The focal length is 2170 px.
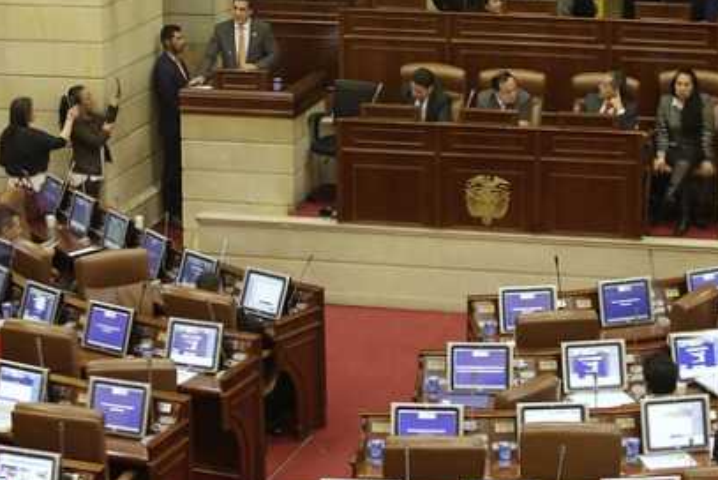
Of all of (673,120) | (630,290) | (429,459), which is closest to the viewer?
(429,459)

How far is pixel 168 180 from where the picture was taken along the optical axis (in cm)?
1857

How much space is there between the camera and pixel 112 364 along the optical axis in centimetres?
1180

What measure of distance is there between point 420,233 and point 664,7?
2.91 metres

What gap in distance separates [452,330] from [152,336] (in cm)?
345

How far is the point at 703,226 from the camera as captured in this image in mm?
16363

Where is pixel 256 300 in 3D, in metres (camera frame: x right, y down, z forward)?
(-0.64, 0.38, 13.67)

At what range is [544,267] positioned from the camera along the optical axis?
16059 millimetres

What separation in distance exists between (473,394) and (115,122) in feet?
19.9

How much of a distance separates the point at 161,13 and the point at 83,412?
318 inches

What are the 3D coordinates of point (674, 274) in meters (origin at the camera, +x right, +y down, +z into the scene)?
(2.32, 0.25, 15.90)

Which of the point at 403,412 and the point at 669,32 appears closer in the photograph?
the point at 403,412

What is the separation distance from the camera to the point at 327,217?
16.6 metres

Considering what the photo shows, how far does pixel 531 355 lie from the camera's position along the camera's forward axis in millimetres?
12671

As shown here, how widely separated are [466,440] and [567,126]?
224 inches

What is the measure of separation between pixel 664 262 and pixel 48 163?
192 inches

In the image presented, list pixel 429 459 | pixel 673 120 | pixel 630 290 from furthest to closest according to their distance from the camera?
pixel 673 120, pixel 630 290, pixel 429 459

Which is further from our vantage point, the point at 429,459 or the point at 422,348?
the point at 422,348

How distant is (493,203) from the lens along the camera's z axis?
16093mm

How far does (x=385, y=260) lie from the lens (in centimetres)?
1633

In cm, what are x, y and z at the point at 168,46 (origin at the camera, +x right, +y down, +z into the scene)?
(-160, -163, 1825)

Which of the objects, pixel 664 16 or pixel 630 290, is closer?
pixel 630 290

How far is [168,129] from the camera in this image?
18.4 m
